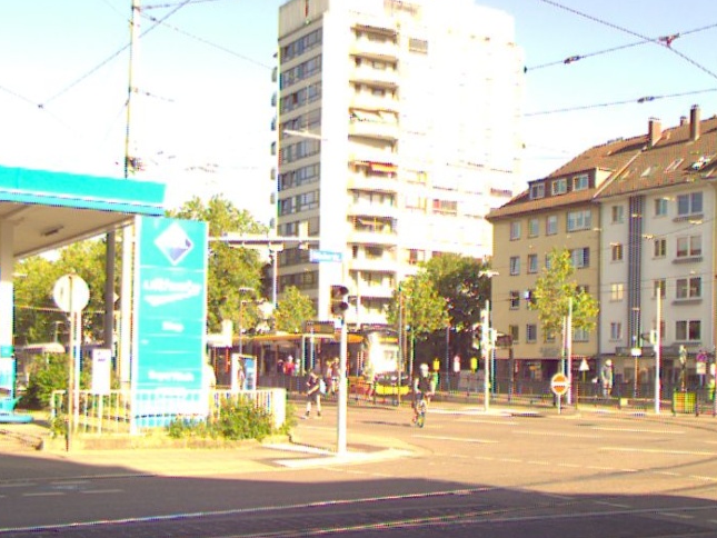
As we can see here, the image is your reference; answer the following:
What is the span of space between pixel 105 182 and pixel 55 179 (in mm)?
1065

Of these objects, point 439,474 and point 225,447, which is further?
point 225,447

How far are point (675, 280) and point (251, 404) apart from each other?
62.6 m

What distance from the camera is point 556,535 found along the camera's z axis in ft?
29.2

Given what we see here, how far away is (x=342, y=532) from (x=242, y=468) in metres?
6.36

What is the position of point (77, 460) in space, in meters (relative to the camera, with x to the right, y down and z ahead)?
(-4.08, 2.66, 15.51)

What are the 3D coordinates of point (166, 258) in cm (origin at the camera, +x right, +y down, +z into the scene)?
(-350, -17, 1981)

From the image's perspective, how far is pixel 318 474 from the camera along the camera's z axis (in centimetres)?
1391

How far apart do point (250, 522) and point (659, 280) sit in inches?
2815

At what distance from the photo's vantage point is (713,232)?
73.6m

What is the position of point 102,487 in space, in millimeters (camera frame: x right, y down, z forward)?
(-2878, 2362, 12060)

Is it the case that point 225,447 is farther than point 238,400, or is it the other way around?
point 238,400

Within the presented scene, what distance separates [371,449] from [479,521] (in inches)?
363

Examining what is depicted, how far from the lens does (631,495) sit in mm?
11589

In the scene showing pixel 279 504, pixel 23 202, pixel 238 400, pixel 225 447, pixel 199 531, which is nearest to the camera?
pixel 199 531

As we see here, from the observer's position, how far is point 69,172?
23.2 meters

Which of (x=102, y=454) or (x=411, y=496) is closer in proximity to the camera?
(x=411, y=496)

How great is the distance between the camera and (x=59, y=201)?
2432 centimetres

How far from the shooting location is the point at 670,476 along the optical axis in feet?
45.3

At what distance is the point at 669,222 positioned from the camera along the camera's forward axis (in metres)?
76.9

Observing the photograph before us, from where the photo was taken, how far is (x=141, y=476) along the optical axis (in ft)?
44.9

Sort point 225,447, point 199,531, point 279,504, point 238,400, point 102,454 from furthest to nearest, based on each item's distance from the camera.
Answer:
point 238,400, point 225,447, point 102,454, point 279,504, point 199,531

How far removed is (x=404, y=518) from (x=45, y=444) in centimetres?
927
